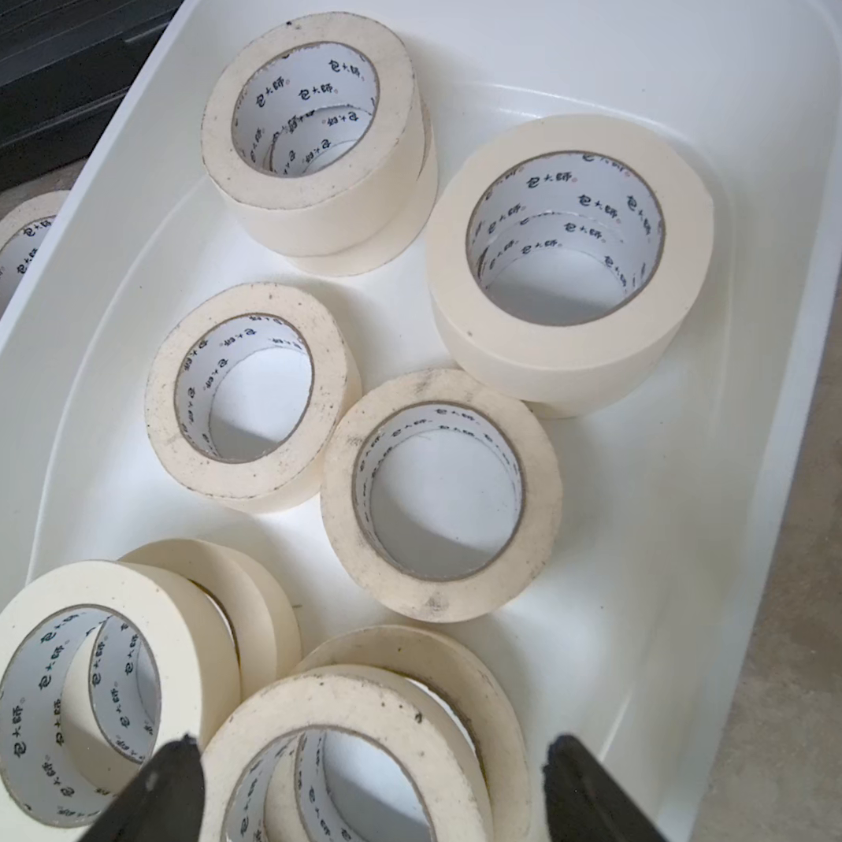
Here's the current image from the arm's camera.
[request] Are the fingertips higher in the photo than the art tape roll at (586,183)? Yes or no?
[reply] No.
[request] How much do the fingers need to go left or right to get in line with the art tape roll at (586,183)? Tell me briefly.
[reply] Around 0.10m to the right.
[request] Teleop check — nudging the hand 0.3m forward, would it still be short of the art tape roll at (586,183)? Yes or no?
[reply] no
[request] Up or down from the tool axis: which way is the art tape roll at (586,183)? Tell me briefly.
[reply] It's up.
